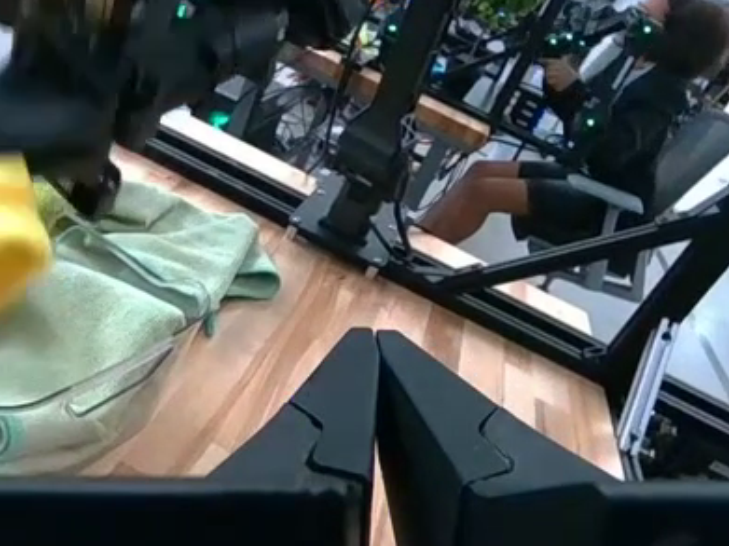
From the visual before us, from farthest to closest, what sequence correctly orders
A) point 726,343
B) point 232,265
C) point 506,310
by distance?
point 726,343 → point 506,310 → point 232,265

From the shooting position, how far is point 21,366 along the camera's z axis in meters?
0.376

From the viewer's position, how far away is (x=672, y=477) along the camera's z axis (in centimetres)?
77.9

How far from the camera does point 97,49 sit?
261 mm

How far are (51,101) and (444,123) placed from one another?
1.440 m

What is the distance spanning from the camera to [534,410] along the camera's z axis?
0.648 meters

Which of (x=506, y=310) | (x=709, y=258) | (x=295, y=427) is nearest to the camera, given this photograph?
(x=295, y=427)

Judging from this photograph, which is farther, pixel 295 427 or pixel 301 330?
pixel 301 330

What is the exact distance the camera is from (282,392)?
0.513m

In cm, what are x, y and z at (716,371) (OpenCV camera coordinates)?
(175.8, 49.3, 312.6)

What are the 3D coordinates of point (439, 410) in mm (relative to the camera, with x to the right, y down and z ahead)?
(9, 17, 74)

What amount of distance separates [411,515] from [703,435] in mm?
799

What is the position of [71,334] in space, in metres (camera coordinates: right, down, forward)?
(-0.191, 0.040, 0.383)

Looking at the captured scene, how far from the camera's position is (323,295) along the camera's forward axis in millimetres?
664

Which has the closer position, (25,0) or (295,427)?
(295,427)

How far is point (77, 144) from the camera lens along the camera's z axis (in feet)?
0.883

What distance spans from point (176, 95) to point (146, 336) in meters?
0.160

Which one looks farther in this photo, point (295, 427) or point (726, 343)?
point (726, 343)

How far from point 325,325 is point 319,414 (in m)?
0.550

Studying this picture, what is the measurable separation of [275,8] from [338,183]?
49.3 centimetres

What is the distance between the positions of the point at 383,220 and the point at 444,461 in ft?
2.345

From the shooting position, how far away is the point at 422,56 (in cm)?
57.1

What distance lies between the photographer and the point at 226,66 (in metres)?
0.318
